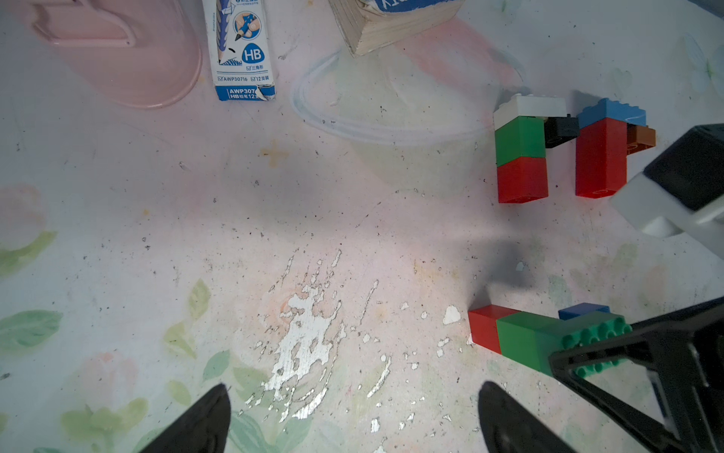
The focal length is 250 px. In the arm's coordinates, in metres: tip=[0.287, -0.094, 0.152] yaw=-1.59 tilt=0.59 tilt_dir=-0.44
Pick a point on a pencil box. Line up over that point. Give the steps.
Pencil box: at (243, 51)
Spot straight below the gripper: (313, 311)
Gap right in the image ≈ -0.061 m
Gap up in the image ≈ 0.209 m
Image right, in the arm's axes = (cos(yaw), sin(yaw)) = (cos(-1.59), sin(-1.59)) = (-0.019, -1.000)
Image up, in the arm's axes = (-sin(yaw), cos(yaw)) = (1.000, -0.019)
Move = gap right × image right + gap up × image up = -0.061 × (-0.019, -1.000) + 0.209 × (1.000, -0.019) = (0.210, 0.057) m
New position = tip + move = (0.287, -0.094) + (0.210, 0.057) = (0.497, -0.037) m
Distance to move = √(0.210² + 0.057²) = 0.218 m
Lined up before the move (within 0.02 m)? 0.218 ≥ 0.02, so no
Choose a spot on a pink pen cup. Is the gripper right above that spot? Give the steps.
Pink pen cup: at (117, 51)
Spot straight below the gripper: (313, 311)
Gap right in the image ≈ -0.124 m
Gap up in the image ≈ 0.163 m
Image right, in the arm's axes = (cos(yaw), sin(yaw)) = (cos(-1.59), sin(-1.59)) = (-0.019, -1.000)
Image up, in the arm's axes = (-sin(yaw), cos(yaw)) = (1.000, -0.019)
Move = gap right × image right + gap up × image up = -0.124 × (-0.019, -1.000) + 0.163 × (1.000, -0.019) = (0.165, 0.121) m
New position = tip + move = (0.287, -0.094) + (0.165, 0.121) = (0.452, 0.027) m
Distance to move = √(0.165² + 0.121²) = 0.205 m
Lined up (within 0.02 m)? 0.205 ≥ 0.02, so no
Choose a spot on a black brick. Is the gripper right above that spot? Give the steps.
Black brick: at (560, 131)
Spot straight below the gripper: (313, 311)
Gap right in the image ≈ 0.254 m
Gap up in the image ≈ 0.169 m
Image right, in the arm's axes = (cos(yaw), sin(yaw)) = (cos(-1.59), sin(-1.59)) = (-0.019, -1.000)
Image up, in the arm's axes = (-sin(yaw), cos(yaw)) = (1.000, -0.019)
Move = gap right × image right + gap up × image up = 0.254 × (-0.019, -1.000) + 0.169 × (1.000, -0.019) = (0.164, -0.257) m
New position = tip + move = (0.287, -0.094) + (0.164, -0.257) = (0.451, -0.351) m
Distance to move = √(0.164² + (-0.257)²) = 0.305 m
Lined up (within 0.02 m)? 0.305 ≥ 0.02, so no
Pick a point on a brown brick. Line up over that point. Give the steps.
Brown brick: at (640, 137)
Spot straight below the gripper: (313, 311)
Gap right in the image ≈ 0.369 m
Gap up in the image ≈ 0.174 m
Image right, in the arm's axes = (cos(yaw), sin(yaw)) = (cos(-1.59), sin(-1.59)) = (-0.019, -1.000)
Image up, in the arm's axes = (-sin(yaw), cos(yaw)) = (1.000, -0.019)
Move = gap right × image right + gap up × image up = 0.369 × (-0.019, -1.000) + 0.174 × (1.000, -0.019) = (0.167, -0.372) m
New position = tip + move = (0.287, -0.094) + (0.167, -0.372) = (0.454, -0.466) m
Distance to move = √(0.167² + (-0.372)²) = 0.408 m
Lined up before the move (within 0.02 m)? 0.408 ≥ 0.02, so no
